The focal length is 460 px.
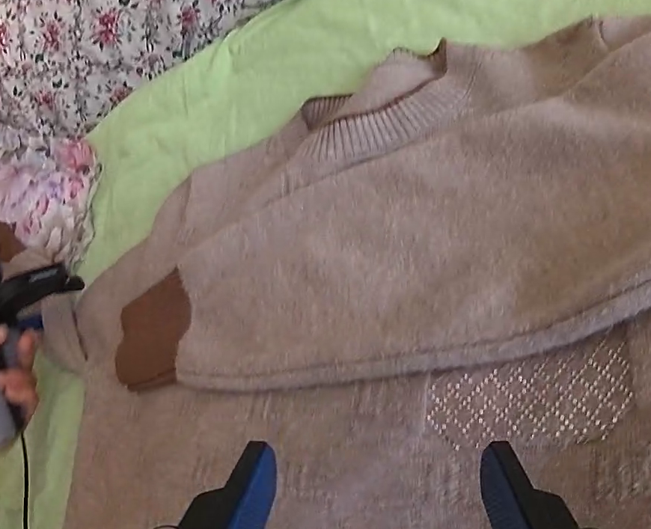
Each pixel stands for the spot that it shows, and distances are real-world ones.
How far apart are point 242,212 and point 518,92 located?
191 millimetres

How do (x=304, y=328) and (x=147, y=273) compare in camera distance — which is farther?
(x=147, y=273)

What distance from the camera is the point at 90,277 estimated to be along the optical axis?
0.516m

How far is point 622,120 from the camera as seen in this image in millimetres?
176

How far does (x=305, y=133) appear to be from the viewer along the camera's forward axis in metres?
0.335

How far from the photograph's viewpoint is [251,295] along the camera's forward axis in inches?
9.88

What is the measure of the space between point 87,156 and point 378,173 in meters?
0.509

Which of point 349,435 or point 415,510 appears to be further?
point 349,435

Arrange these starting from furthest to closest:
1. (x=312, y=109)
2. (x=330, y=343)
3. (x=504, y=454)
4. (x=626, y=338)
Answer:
1. (x=312, y=109)
2. (x=330, y=343)
3. (x=626, y=338)
4. (x=504, y=454)

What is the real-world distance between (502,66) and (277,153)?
0.559 feet

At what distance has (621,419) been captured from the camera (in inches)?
4.56

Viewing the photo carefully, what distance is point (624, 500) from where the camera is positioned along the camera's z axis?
99 mm

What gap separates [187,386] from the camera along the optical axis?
0.258 m

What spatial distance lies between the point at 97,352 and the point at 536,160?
0.365 metres

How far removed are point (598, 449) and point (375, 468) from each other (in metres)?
0.083

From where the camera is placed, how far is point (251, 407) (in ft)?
0.711

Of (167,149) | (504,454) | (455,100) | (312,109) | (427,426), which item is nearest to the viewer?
(504,454)

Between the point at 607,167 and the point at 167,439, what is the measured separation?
0.875 ft

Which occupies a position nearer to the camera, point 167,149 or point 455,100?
point 455,100

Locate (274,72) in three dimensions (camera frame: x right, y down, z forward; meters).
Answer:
(-0.051, -0.186, 0.417)

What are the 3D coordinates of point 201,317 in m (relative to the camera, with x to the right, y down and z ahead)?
(-0.075, 0.030, 0.271)

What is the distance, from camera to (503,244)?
18.2cm

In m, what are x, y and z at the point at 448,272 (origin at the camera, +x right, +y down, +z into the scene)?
(0.052, 0.003, 0.191)
